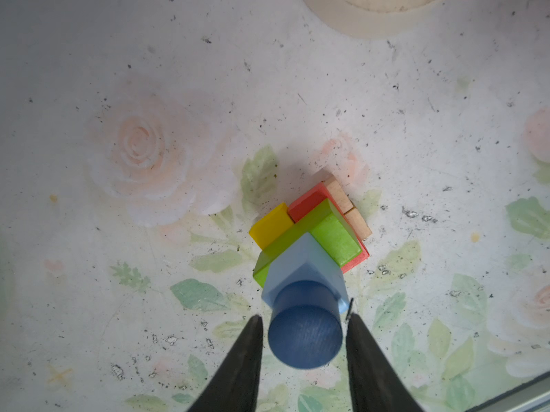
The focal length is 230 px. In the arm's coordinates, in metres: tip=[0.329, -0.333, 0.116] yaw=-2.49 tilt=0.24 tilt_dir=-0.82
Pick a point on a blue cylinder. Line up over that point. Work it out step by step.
Blue cylinder: at (305, 336)
Where the gripper would land: (303, 332)
Gap right in the picture ~ 0.001 m
Gap up in the picture ~ 0.001 m
Picture right, in the arm's axes = (cos(yaw), sin(yaw)) = (cos(-2.49), sin(-2.49)) = (-0.795, -0.606)
Picture up, in the arm's axes = (-sin(yaw), cos(yaw)) = (0.606, -0.795)
Move = gap right * picture right + gap up * picture up = 0.001 * (-0.795, -0.606) + 0.001 * (0.606, -0.795) = (0.000, -0.001) m
Target = tip + move = (0.329, -0.333) + (0.000, -0.001) = (0.329, -0.334) m
Distance to move = sqrt(0.000**2 + (-0.001)**2) = 0.001 m
Already lined up (within 0.02 m)? 0.001 < 0.02, so yes
